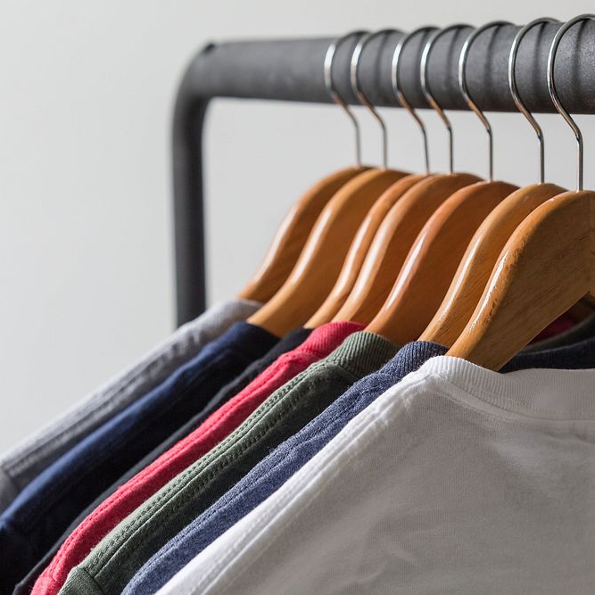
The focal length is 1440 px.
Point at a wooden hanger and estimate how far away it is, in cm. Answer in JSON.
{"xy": [571, 267], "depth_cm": 88.3}
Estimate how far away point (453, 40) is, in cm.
94.0
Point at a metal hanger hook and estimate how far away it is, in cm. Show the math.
Position in the image: (555, 93)
Edge pixels: (562, 25), (578, 189)
Size in pixels = sqrt((578 - 562)**2 + (189 - 25)**2) = 165 px
Actual size ~ 9.7 cm
Distance from the camera = focal length * actual size / size in pixels = 1440 * 9.7 / 165 = 84.7 cm
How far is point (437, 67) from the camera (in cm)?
95.0
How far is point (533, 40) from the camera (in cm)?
87.0
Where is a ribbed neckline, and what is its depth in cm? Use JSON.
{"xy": [593, 382], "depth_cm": 89.2}
